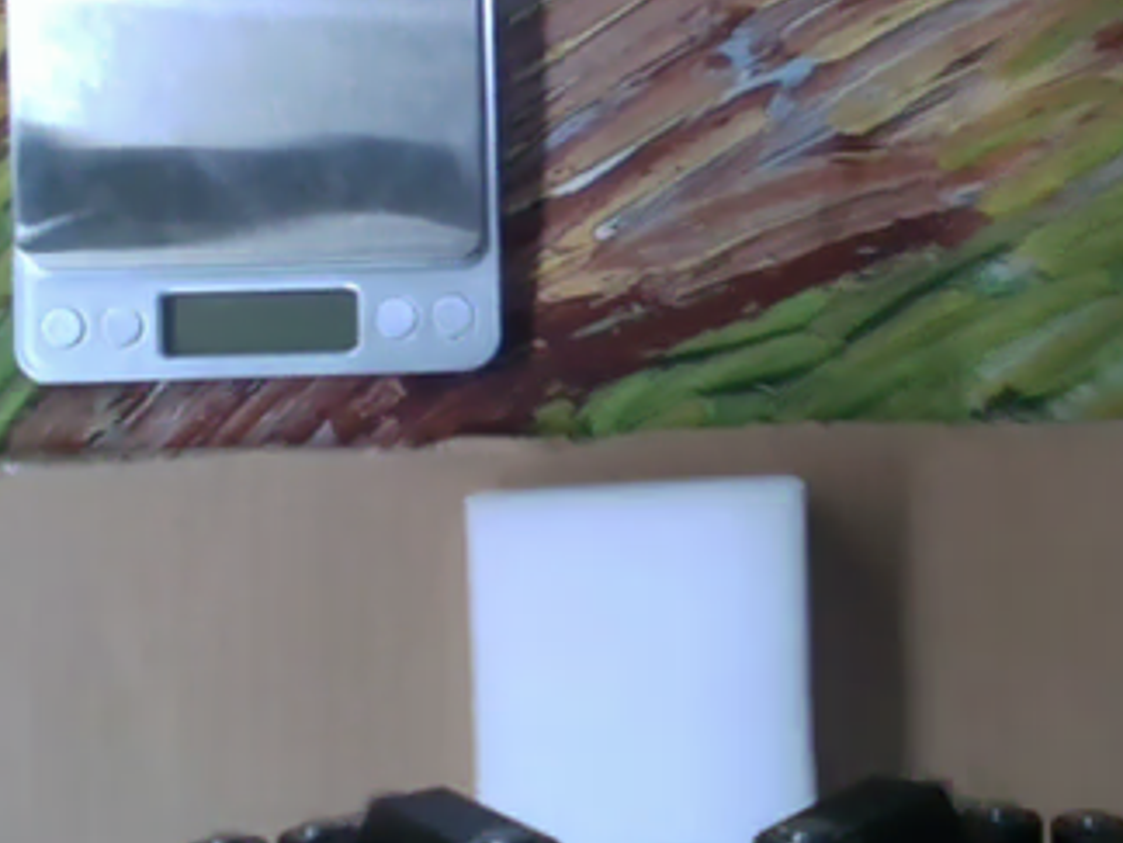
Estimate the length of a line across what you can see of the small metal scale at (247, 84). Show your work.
Actual size ≈ 10.3 cm
Edge pixels: (11, 94), (493, 81)
Size in pixels = √((493 - 11)² + (94 - 81)²) = 482 px
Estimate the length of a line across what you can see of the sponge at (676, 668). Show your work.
Actual size ≈ 6.8 cm
Edge pixels: (474, 678), (810, 663)
Size in pixels = √((810 - 474)² + (678 - 663)²) = 336 px
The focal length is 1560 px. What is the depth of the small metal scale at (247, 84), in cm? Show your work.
Distance = focal length × actual size / size in pixels = 1560 × 10.3 / 482 = 33.3 cm
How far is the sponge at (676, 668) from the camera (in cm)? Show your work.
Distance = focal length × actual size / size in pixels = 1560 × 6.8 / 336 = 31.6 cm
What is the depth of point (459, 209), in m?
0.34
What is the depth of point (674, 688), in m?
0.31
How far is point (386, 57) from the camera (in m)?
0.34
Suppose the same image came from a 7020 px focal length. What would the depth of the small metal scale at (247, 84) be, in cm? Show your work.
Distance = focal length × actual size / size in pixels = 7020 × 10.3 / 482 = 150.0 cm
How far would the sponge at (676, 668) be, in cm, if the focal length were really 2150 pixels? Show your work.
Distance = focal length × actual size / size in pixels = 2150 × 6.8 / 336 = 43.5 cm
